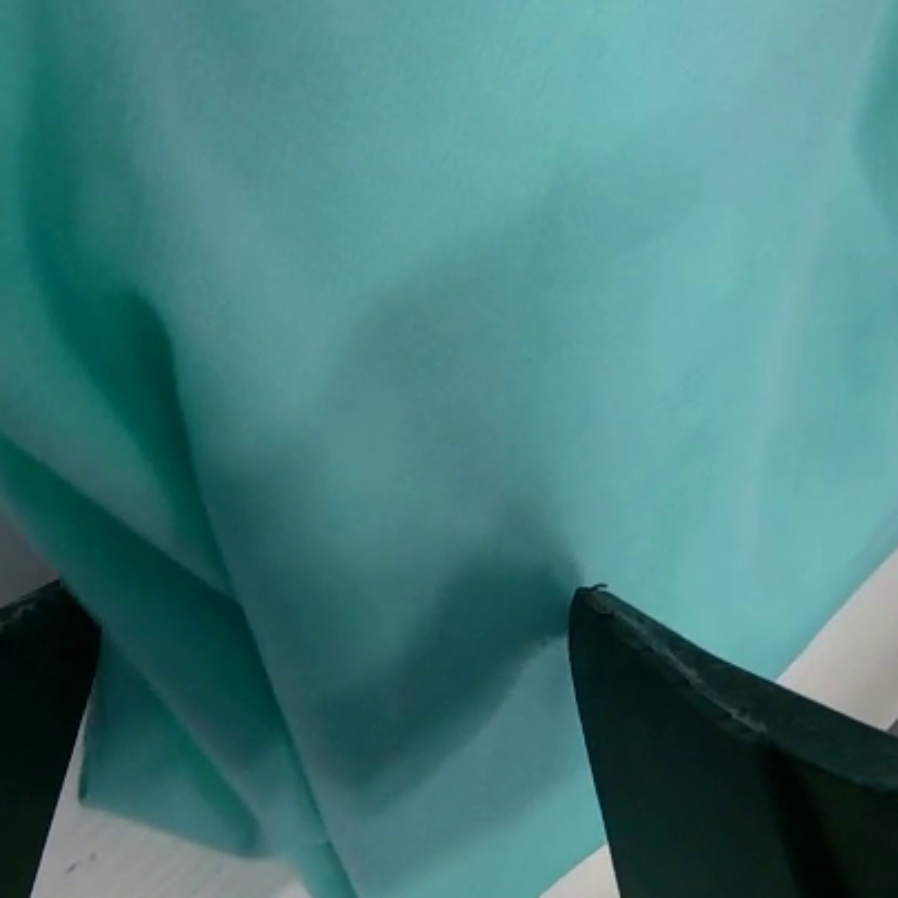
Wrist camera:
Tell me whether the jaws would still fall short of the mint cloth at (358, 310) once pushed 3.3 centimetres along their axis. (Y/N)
N

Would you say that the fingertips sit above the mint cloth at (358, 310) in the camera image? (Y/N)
N

